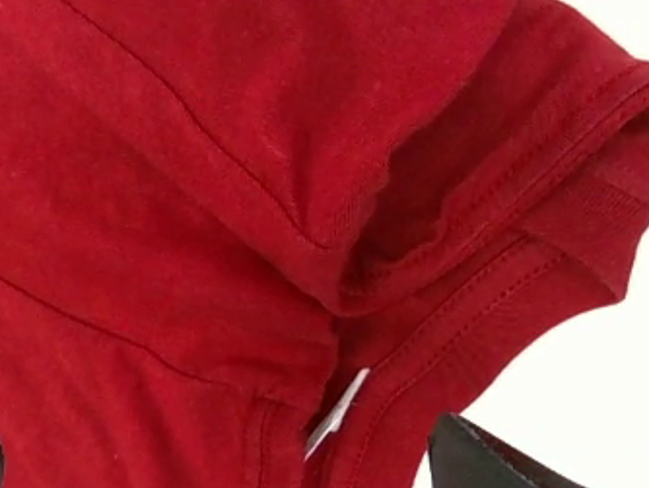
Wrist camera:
**Question:** right or left: where does the red cloth at 96,160 have to go to get to the small white tag at 335,417?
**Answer:** right

**Question:** which way does the small white tag at 335,417 move in the image to get to the red cloth at 96,160, up or down?
**Answer:** up

